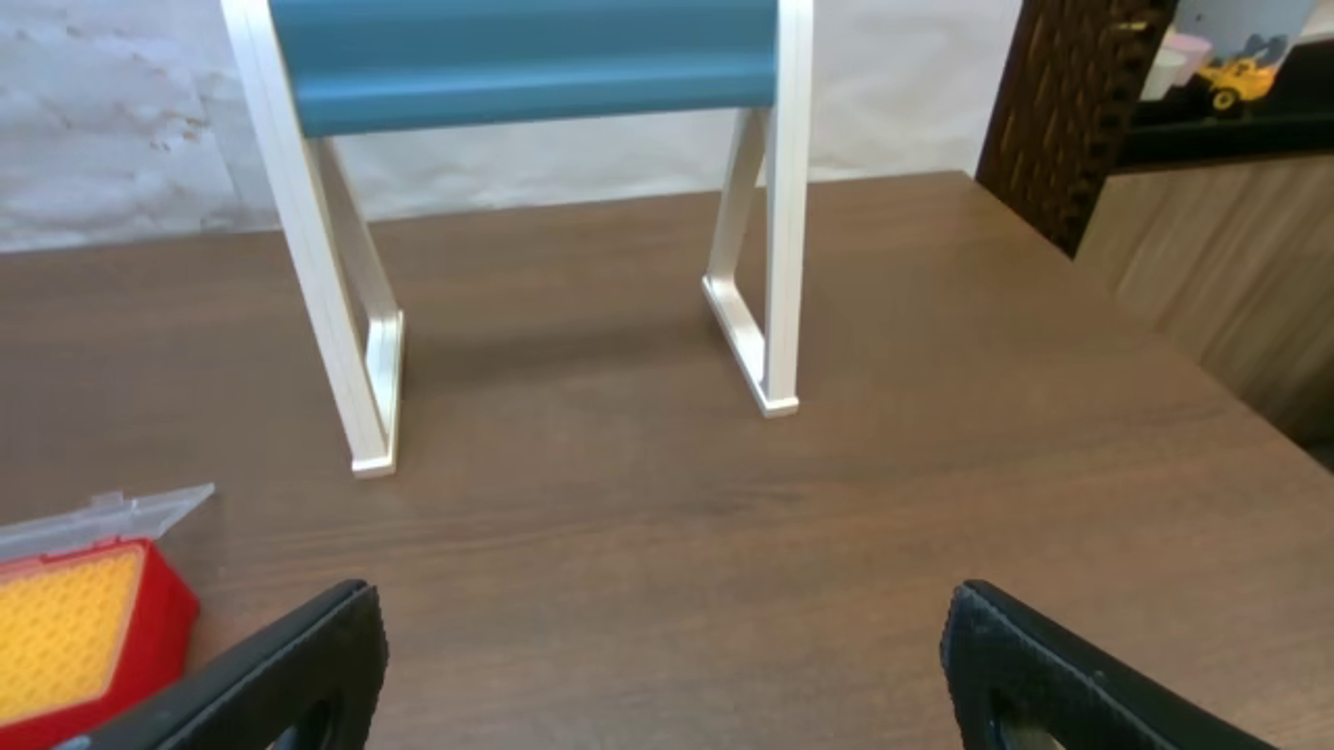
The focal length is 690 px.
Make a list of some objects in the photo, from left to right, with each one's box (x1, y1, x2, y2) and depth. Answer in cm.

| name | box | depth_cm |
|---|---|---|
| clear plastic lid | [0, 483, 215, 562] | 41.8 |
| red and yellow box | [0, 540, 198, 750] | 30.9 |

